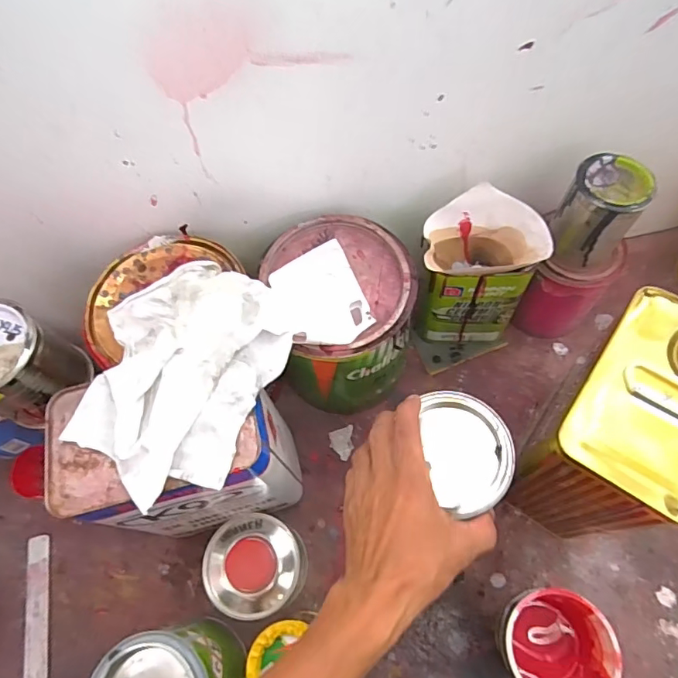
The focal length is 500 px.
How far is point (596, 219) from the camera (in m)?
0.490
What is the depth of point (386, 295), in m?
0.513
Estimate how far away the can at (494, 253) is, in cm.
59.1
